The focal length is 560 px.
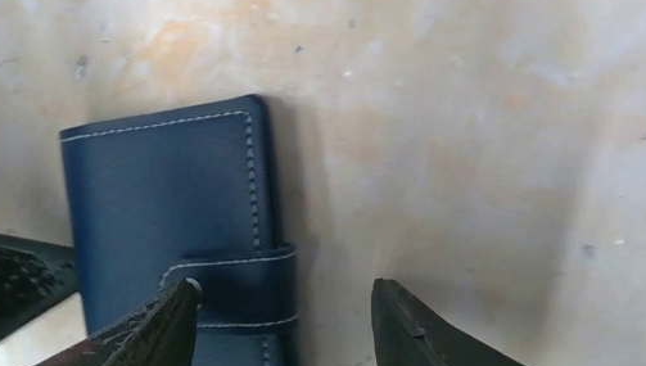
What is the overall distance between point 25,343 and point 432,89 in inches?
7.31

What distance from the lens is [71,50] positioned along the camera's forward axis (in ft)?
0.622

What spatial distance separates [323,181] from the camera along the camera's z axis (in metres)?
0.157

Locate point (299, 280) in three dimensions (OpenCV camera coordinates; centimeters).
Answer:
(-0.7, 2.9, 16.2)

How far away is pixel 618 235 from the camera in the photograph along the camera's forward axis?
0.129 m

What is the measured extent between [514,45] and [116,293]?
132 mm

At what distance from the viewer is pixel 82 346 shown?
94 mm

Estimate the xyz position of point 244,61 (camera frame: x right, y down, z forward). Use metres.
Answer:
(-0.023, -0.035, 0.163)

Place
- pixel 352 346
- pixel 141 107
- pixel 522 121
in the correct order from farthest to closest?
1. pixel 141 107
2. pixel 352 346
3. pixel 522 121

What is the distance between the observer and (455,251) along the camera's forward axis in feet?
0.473

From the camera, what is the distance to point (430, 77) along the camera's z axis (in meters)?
0.143

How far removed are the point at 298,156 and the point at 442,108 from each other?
1.66 inches

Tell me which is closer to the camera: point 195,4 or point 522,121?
point 522,121

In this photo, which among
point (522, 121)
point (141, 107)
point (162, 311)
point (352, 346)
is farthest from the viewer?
point (141, 107)

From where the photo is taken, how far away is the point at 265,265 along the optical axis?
5.79 inches

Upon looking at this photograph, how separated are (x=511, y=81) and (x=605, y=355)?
0.226 feet

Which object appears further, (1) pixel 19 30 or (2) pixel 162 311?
(1) pixel 19 30

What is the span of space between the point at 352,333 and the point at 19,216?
5.43 inches

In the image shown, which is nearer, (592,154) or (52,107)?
(592,154)

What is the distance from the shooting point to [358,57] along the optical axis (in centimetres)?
15.0

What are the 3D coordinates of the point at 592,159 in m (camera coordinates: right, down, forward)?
(0.062, -0.005, 0.130)

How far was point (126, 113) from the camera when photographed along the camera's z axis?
0.182 metres

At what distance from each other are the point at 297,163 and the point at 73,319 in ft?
0.364
